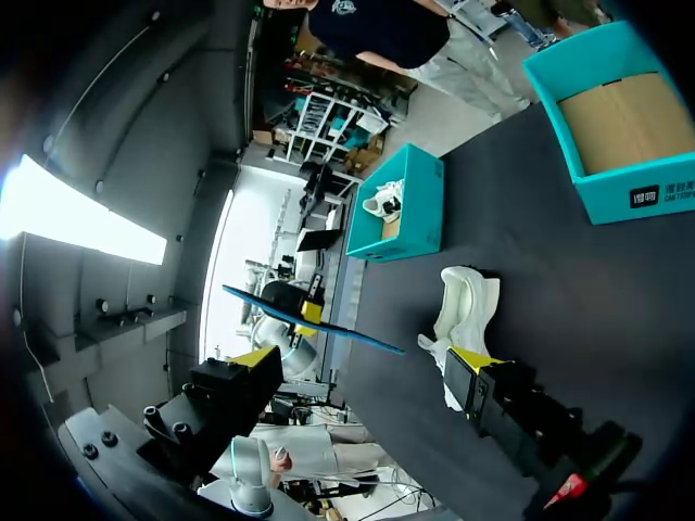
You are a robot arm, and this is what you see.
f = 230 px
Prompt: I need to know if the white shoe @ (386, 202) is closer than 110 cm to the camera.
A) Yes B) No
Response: A) Yes

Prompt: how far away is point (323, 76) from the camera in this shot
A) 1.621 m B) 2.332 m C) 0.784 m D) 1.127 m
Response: B) 2.332 m

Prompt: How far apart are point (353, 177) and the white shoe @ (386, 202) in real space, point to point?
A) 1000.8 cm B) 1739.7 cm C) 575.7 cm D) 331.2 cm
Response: D) 331.2 cm

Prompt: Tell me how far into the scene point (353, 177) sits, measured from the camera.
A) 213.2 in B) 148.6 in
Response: B) 148.6 in

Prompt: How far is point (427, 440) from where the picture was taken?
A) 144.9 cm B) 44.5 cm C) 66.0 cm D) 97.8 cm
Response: B) 44.5 cm

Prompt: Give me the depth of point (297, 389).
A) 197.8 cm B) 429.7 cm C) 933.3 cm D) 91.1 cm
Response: A) 197.8 cm

